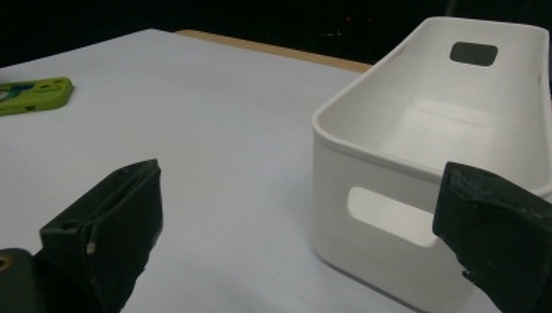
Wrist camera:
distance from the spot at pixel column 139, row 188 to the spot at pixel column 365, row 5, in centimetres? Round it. 211 centimetres
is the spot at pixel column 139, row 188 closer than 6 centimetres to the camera no
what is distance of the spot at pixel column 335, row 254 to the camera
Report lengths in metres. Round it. 0.19 metres
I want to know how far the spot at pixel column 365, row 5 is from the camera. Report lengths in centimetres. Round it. 190 centimetres
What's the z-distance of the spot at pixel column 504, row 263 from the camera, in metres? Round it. 0.07 metres
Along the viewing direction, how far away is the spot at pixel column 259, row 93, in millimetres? 406 millimetres
